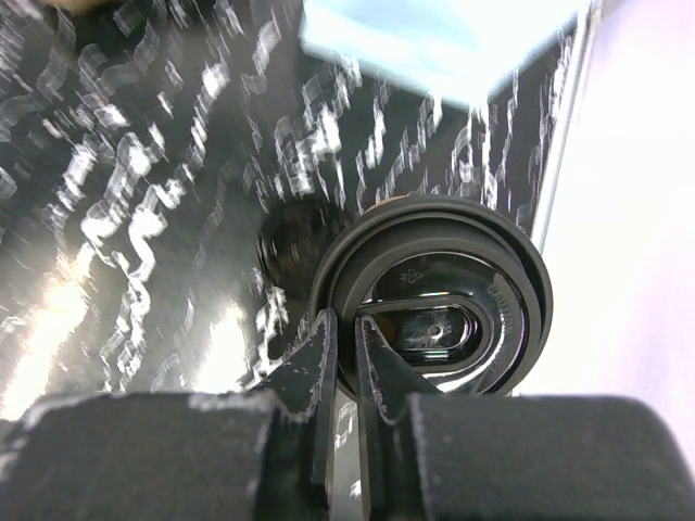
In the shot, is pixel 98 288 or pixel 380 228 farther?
pixel 98 288

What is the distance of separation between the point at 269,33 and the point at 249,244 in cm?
23.0

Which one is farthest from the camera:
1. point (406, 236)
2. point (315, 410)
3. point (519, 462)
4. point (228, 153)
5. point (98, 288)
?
point (228, 153)

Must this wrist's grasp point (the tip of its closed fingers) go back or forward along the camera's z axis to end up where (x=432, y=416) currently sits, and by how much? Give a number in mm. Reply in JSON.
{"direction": "back", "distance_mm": 110}

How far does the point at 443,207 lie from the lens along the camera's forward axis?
0.144 metres

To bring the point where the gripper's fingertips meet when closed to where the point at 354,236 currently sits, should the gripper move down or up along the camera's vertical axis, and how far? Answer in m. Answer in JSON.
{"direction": "up", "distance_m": 0.029}

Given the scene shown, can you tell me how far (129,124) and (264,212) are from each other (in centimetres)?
15.4

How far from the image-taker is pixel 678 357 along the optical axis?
0.353 meters

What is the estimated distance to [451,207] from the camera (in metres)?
0.143

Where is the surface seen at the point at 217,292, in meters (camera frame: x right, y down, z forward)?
(-0.131, 0.027, 0.415)

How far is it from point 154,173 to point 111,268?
0.100 m

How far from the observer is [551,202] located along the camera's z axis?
51.0 centimetres

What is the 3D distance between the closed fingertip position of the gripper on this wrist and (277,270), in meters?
0.271

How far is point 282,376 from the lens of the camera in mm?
89

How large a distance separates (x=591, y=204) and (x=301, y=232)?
0.350m

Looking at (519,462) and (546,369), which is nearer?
(519,462)

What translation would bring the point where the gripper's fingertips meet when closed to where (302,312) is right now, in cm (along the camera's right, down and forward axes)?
(-4.8, 2.8, 28.2)

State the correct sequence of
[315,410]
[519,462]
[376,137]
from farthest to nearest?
[376,137] → [315,410] → [519,462]

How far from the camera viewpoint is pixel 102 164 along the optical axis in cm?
40.2

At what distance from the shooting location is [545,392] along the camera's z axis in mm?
481

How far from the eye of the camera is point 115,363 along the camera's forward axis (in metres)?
0.389

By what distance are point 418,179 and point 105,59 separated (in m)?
0.339

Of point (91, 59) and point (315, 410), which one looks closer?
point (315, 410)

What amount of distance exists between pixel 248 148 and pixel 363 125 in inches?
4.99

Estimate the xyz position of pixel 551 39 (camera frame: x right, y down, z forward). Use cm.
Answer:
(25.2, -28.6, 53.3)

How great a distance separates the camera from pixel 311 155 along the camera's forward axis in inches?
17.67

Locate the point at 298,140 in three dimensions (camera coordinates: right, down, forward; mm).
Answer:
(-56, -131, 447)
